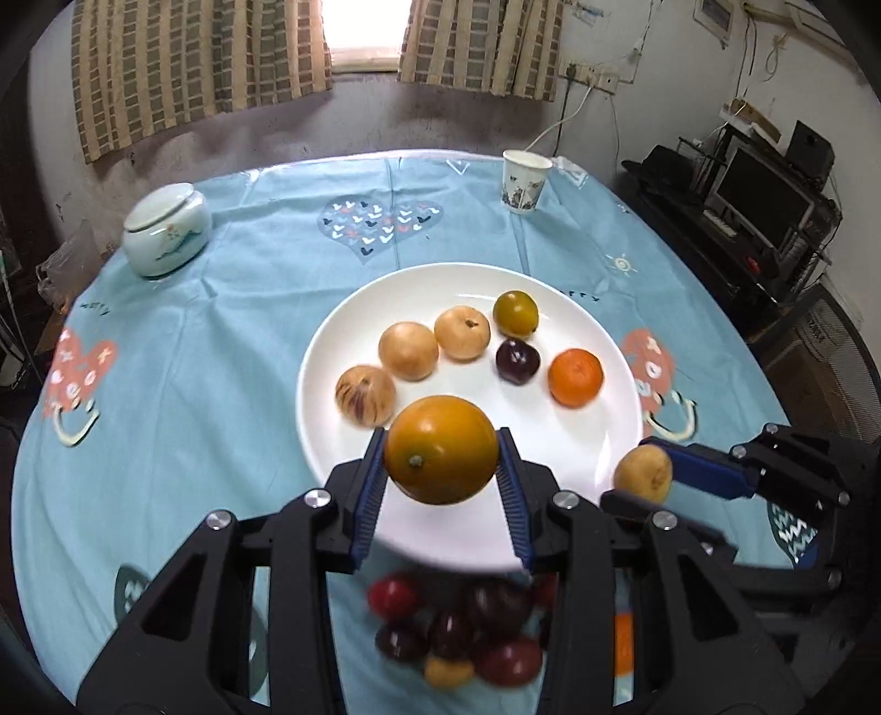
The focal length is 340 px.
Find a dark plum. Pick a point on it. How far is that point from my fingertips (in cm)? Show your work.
Where the fingertips would meet: pixel (439, 437), depth ≈ 13.1 cm
Dark plum: pixel (516, 361), depth ≈ 25.3 cm
Forward = object depth - fingertip depth = 25.3 - 13.1 = 12.2 cm
Right of the fingertips ≈ 5.8 cm
Down from the fingertips ≈ -2.6 cm
Distance = √(forward² + right² + down²) = √(12.2² + 5.8² + (-2.6)²) = 13.8 cm
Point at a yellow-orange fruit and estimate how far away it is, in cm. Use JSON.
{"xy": [440, 449], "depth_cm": 9.2}
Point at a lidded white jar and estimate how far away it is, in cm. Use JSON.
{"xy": [164, 228], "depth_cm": 28.1}
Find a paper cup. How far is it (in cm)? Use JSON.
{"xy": [523, 182], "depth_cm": 41.9}
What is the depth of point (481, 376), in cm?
26.9
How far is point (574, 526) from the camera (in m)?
0.066
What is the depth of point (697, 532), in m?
0.076
